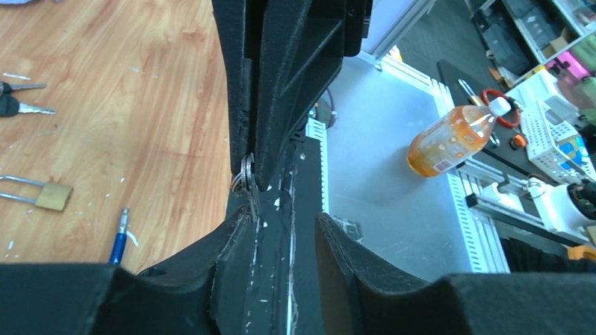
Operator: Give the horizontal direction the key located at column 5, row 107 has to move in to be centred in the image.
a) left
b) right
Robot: b
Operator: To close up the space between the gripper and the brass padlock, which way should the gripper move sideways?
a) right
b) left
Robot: b
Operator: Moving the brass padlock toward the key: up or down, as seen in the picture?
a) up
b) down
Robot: a
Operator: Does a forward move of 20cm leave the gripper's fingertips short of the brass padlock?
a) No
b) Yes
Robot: a
